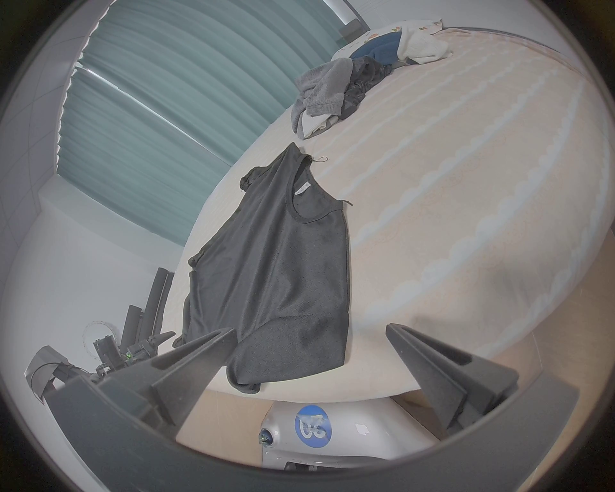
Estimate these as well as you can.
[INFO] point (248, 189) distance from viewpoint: 43.7 cm
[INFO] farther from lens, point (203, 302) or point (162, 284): Point (162, 284)
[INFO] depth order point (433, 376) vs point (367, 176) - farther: Point (367, 176)
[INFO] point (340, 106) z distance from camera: 29.6 cm
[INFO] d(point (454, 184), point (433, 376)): 16.2 cm
